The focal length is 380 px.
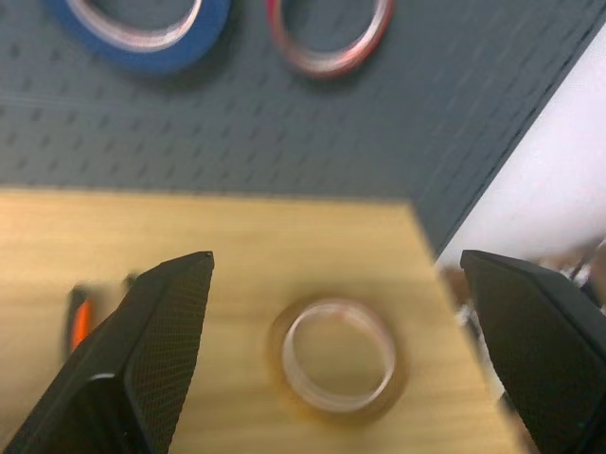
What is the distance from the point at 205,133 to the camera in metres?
0.313

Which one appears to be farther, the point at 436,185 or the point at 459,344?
the point at 436,185

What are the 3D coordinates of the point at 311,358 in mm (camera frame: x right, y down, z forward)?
(10, 99, 273)

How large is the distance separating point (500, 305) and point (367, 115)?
0.888ft

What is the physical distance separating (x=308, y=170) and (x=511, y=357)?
29.9 centimetres

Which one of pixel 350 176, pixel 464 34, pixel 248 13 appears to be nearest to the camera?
pixel 248 13

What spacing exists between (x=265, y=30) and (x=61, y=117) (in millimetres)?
167

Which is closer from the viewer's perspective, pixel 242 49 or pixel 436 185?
pixel 242 49

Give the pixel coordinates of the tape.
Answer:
(338, 355)

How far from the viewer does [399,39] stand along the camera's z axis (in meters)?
0.279

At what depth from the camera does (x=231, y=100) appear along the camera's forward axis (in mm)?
294

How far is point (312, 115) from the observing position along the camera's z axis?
1.050 ft

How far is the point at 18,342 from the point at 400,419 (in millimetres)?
258

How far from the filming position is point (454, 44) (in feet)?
0.951

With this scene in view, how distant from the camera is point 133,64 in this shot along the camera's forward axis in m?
0.248

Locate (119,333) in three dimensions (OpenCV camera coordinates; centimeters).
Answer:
(-3.1, 1.9, 6.3)

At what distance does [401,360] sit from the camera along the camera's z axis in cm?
28.8

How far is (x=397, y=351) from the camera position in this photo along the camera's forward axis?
0.291 m
